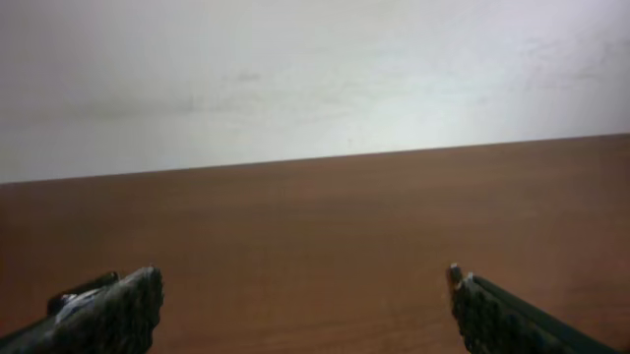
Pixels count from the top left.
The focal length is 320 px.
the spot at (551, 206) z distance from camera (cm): 47.5
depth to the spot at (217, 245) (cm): 43.7
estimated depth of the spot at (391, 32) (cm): 55.6
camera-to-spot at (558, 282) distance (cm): 35.3
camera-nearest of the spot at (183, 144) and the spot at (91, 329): spot at (91, 329)
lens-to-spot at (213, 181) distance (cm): 59.4
